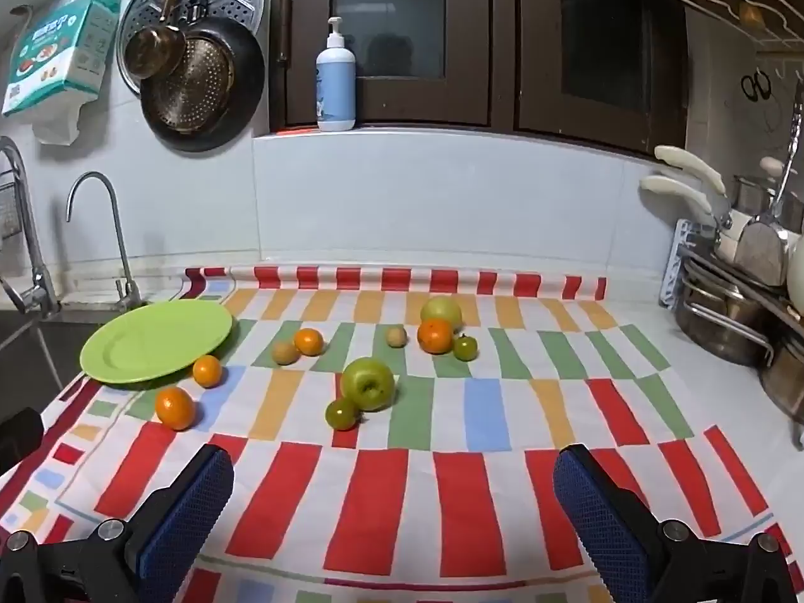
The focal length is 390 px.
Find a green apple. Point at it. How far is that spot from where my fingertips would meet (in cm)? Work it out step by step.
Where the fingertips would meet: at (396, 438), depth: about 12.9 cm
Green apple: at (368, 382), depth: about 34.3 cm
Ahead = object depth - fingertip depth = 34.3 - 12.9 = 21.4 cm
Right of the fingertips: about -2.3 cm
Down from the fingertips: about 0.9 cm
Straight-line distance = sqrt(ahead^2 + right^2 + down^2) = sqrt(21.4^2 + (-2.3)^2 + 0.9^2) = 21.5 cm
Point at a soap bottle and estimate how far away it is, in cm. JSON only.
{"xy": [336, 65], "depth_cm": 46.7}
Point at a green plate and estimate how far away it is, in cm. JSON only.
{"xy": [157, 339], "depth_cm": 45.7}
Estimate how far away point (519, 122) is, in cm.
54.9
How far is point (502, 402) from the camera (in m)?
0.372
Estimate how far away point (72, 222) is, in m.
0.583
